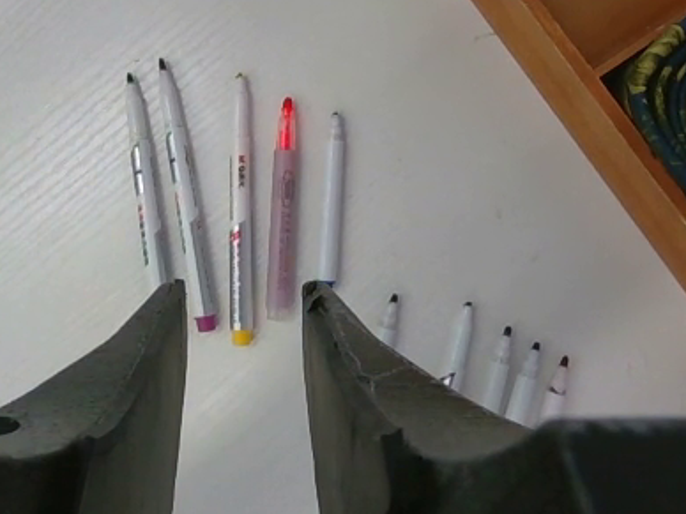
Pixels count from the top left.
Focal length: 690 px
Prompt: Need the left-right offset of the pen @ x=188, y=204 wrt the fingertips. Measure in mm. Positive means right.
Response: -28

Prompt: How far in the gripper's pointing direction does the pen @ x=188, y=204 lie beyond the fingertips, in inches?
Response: 5.2

